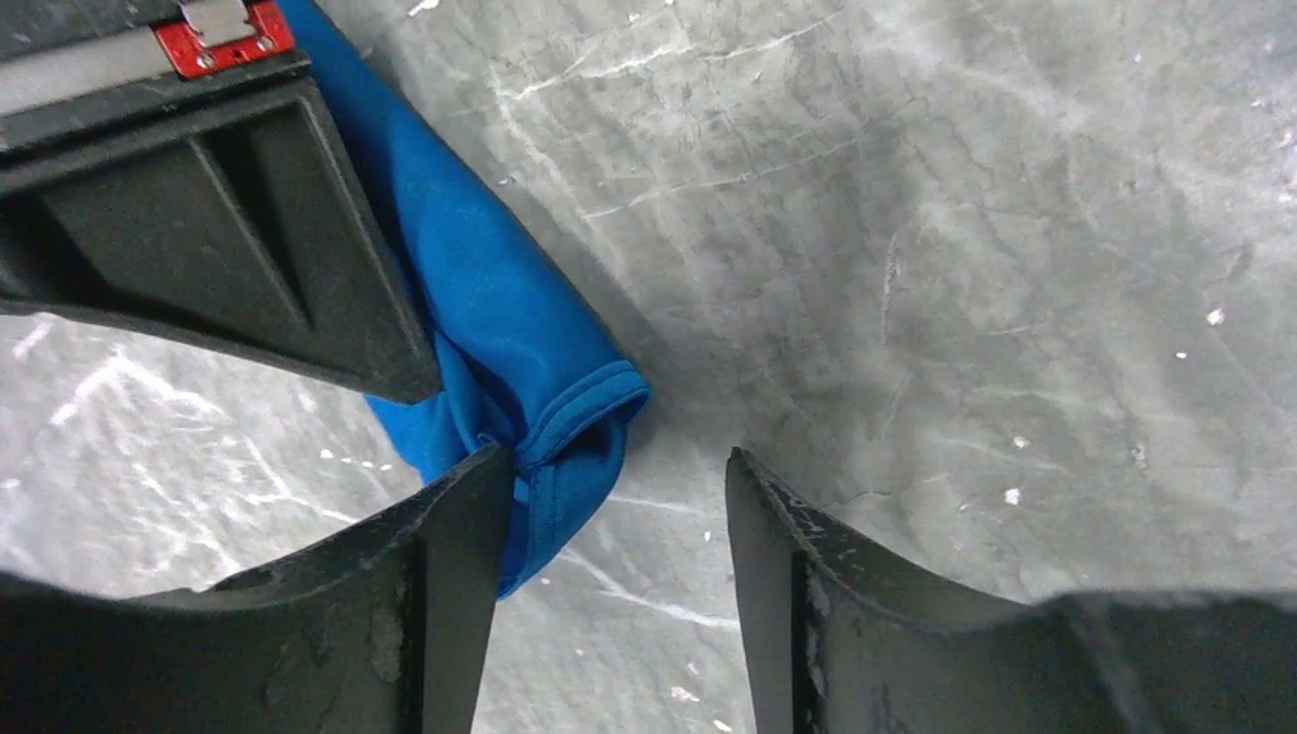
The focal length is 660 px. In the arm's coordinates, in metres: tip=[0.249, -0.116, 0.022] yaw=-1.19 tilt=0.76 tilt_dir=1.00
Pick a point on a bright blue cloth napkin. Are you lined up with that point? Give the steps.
Bright blue cloth napkin: pixel (546, 393)
Going straight down, the gripper lands at: (627, 443)
Gap right in the image ≈ -0.017 m
Gap up in the image ≈ 0.011 m
Image right, in the arm's axes = (cos(yaw), sin(yaw)) = (cos(-1.19), sin(-1.19)) = (0.372, -0.928)
Image up, in the arm's axes = (-sin(yaw), cos(yaw)) = (0.928, 0.372)
Move = gap right × image right + gap up × image up = -0.017 × (0.372, -0.928) + 0.011 × (0.928, 0.372) = (0.004, 0.020) m
Goal = tip + move = (0.249, -0.116) + (0.004, 0.020) = (0.253, -0.096) m
Length of the move = √(0.004² + 0.020²) = 0.02040 m
Lined up (within 0.02 m)? 0.02040 ≥ 0.02, so no
